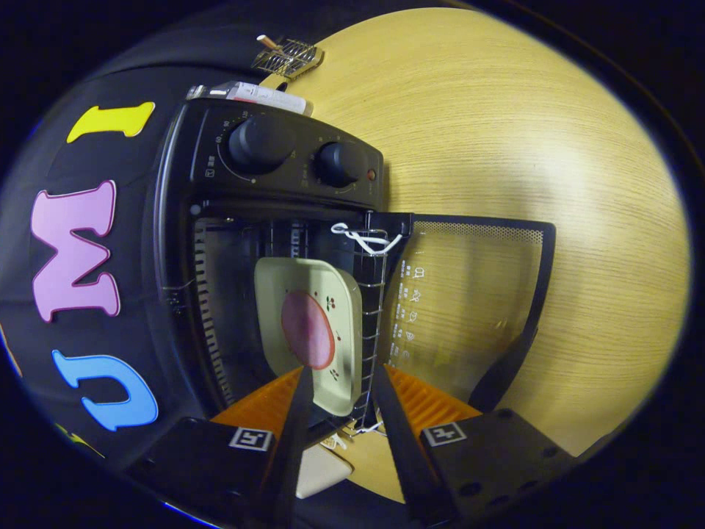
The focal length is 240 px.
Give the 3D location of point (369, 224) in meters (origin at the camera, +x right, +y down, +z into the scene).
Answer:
(0.013, -0.036, 0.184)

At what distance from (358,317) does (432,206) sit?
116 mm

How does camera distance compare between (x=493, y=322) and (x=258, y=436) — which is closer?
(x=258, y=436)

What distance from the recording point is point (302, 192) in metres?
0.140

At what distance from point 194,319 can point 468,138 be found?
238 mm

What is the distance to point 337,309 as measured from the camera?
166mm

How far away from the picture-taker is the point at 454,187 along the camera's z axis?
169 millimetres

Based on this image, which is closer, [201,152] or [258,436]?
[258,436]

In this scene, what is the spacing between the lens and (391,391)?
0.112 meters

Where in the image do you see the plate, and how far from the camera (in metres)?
[311, 330], 0.191 metres

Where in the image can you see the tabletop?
[523,132]

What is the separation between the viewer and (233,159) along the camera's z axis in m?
0.106

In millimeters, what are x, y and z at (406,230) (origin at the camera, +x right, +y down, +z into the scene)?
(40, -29, 173)

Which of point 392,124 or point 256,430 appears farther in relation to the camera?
point 392,124

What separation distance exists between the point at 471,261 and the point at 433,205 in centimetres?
6.0

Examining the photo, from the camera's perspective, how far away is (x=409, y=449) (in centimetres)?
6.0

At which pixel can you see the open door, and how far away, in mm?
(475, 294), 158 mm

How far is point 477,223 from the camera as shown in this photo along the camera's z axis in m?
0.153

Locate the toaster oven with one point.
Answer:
[273, 242]

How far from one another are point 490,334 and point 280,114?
0.744ft

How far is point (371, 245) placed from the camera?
172 millimetres
